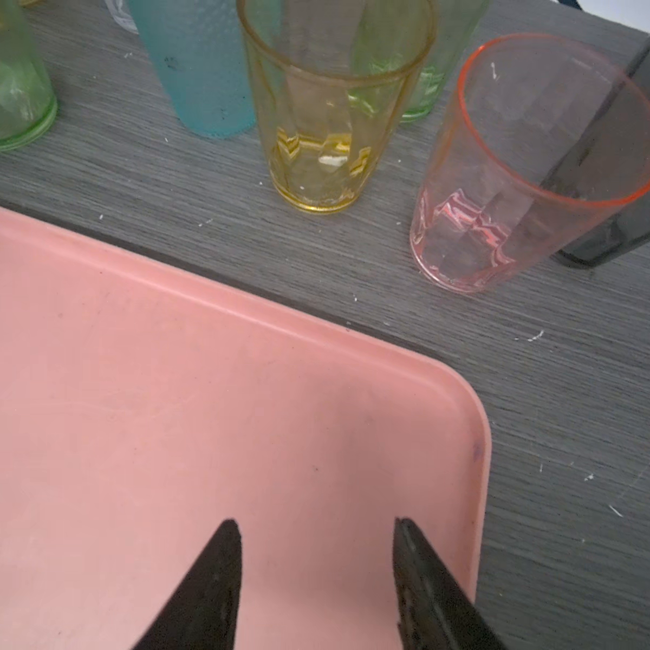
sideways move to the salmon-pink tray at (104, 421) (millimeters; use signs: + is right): -100
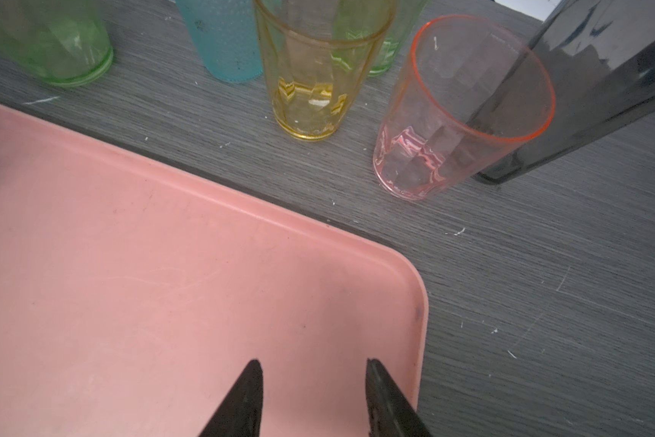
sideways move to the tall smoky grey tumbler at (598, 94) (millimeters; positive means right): 155
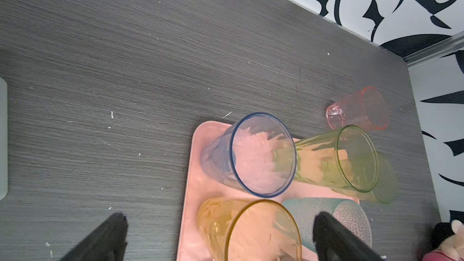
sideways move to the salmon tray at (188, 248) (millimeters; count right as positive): -41
